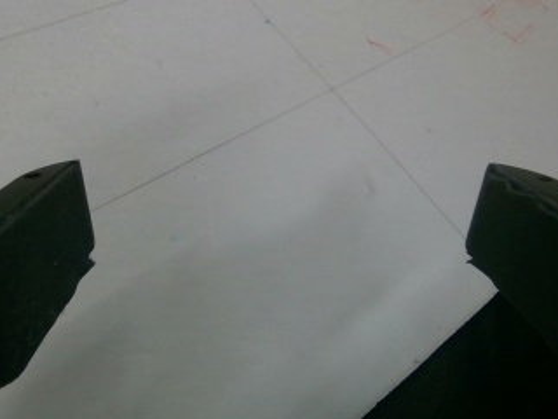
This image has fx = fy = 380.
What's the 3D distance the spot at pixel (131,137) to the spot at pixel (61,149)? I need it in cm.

2.6

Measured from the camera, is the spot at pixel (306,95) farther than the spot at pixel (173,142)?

Yes

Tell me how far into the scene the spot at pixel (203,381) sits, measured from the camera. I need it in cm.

11.7

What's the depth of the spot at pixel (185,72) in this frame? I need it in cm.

16.7

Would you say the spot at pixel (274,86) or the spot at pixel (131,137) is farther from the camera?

spot at pixel (274,86)

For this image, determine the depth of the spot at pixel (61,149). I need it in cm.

14.0

